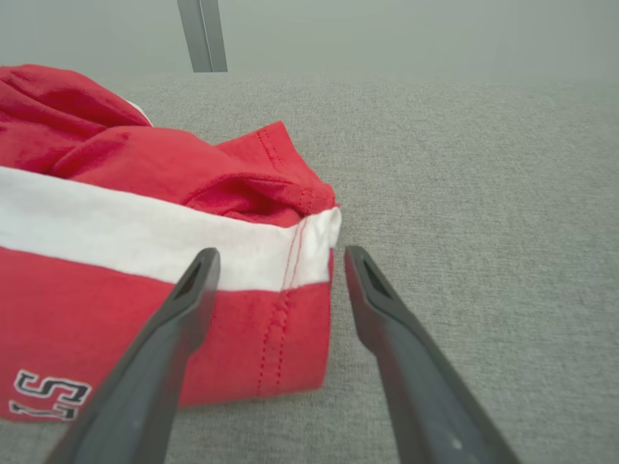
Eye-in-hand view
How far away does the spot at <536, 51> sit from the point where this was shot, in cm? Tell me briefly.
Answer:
From where the picture was taken, the spot at <536, 51> is about 58.1 centimetres away.
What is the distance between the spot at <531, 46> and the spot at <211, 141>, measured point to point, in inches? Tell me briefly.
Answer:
From the spot at <531, 46> to the spot at <211, 141> it is 24.6 inches.
